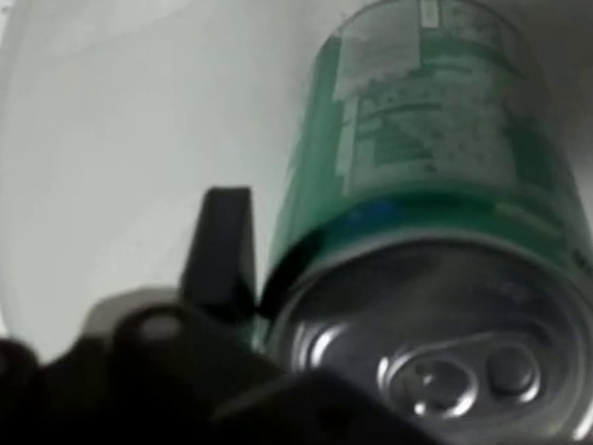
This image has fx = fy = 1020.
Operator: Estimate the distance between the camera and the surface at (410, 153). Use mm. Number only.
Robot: 161
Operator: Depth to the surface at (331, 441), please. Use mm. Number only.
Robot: 93
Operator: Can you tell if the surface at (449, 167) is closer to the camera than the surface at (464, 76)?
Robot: Yes.
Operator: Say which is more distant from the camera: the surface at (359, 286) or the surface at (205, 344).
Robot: surface at (359, 286)
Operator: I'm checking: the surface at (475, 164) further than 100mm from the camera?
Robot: Yes.
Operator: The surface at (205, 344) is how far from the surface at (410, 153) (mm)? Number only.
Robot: 59
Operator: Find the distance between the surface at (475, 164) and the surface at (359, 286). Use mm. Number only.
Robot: 28
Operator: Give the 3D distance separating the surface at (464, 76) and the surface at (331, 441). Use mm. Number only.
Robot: 108
